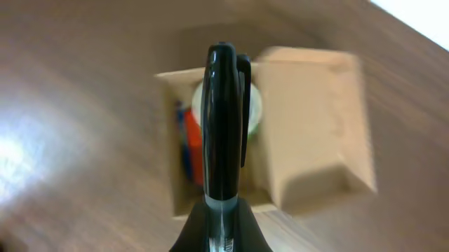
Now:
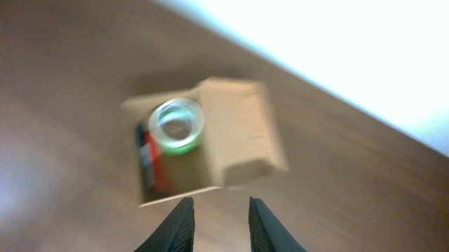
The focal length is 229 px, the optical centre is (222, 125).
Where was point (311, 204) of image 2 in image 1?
[406, 243]
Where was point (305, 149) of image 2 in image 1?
[417, 162]
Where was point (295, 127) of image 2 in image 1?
[408, 127]
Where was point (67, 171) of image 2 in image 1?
[95, 147]
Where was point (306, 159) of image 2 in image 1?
[414, 177]
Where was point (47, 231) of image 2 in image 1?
[74, 213]
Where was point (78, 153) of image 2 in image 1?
[108, 126]
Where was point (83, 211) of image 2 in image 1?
[111, 198]
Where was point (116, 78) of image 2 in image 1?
[157, 24]
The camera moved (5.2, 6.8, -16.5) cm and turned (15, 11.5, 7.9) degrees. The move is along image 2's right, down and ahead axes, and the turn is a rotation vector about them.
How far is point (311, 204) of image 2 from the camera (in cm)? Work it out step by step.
In image 1: (406, 243)
Lens distortion: small
Without the rotation = (406, 243) rotated by (-15, -11.5, -7.9) degrees = (380, 281)
Shift in y = 281 - 204 = 77 px
Pixels from centre = 281 - 125 = 156 px
Depth = (focal length * move down - pixels from centre * move ahead) / shift = (229 * 6.8 - 156 * (-16.5)) / 77 = (1557.2 - (-2574)) / 77 = 4131.2 / 77 = 53.7 cm
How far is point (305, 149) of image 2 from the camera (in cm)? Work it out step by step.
In image 1: (417, 162)
Lens distortion: small
Without the rotation = (417, 162) rotated by (-15, -11.5, -7.9) degrees = (364, 195)
Shift in x = 364 - 305 = 59 px
Pixels from centre = 364 - 222 = 142 px
Depth = (focal length * move right - pixels from centre * move ahead) / shift = (229 * 5.2 - 142 * (-16.5)) / 59 = (1190.8 - (-2343)) / 59 = 3533.8 / 59 = 59.9 cm
